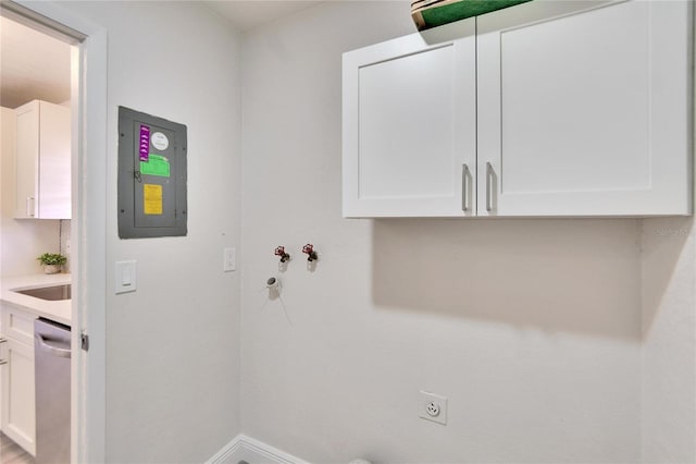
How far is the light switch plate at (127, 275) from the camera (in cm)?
136.2
